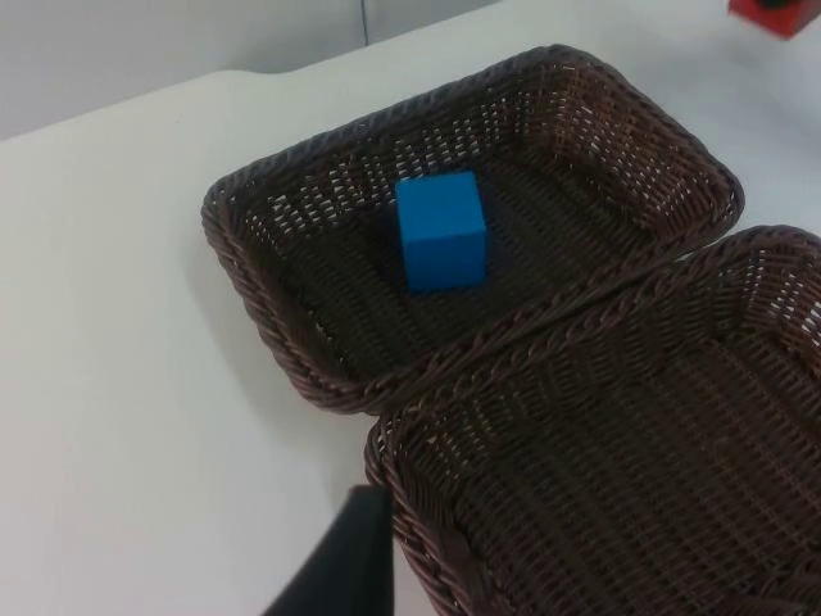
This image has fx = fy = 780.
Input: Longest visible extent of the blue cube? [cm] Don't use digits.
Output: Seven centimetres
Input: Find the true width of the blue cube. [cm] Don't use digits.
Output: Five centimetres
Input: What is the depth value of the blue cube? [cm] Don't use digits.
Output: Forty-six centimetres
